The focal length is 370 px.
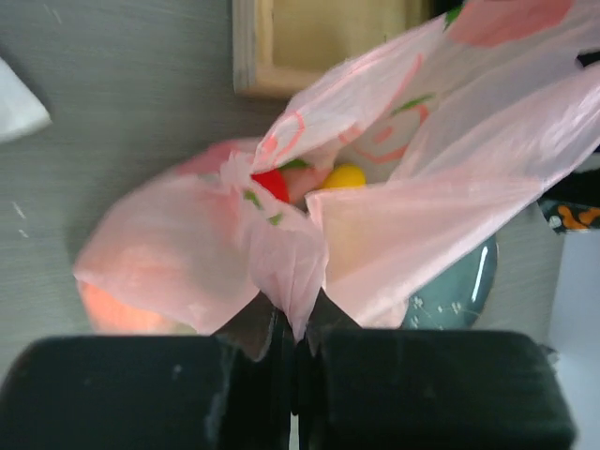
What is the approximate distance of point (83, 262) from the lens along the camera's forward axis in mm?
271

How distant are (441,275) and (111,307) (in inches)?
16.87

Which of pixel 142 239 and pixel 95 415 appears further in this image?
pixel 142 239

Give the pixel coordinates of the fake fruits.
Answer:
[272,183]

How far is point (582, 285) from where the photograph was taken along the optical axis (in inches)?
29.03

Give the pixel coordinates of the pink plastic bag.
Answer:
(422, 216)

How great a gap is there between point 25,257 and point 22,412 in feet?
1.052

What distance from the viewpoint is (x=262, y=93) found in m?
0.332

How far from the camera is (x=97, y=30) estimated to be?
28.1 cm

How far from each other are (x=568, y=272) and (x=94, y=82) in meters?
0.876

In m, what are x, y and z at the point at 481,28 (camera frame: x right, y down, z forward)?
(0.122, -0.134, 0.246)

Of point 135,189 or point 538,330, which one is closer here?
point 135,189

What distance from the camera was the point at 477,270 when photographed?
1.837ft

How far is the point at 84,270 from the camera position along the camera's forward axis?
267 mm

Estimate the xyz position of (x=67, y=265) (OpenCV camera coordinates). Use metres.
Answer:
(-0.192, 0.032, 0.300)

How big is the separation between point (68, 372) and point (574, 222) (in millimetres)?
698

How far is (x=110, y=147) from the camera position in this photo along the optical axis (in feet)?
0.985

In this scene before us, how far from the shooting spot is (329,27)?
1.230 feet

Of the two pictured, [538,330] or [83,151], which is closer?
[83,151]
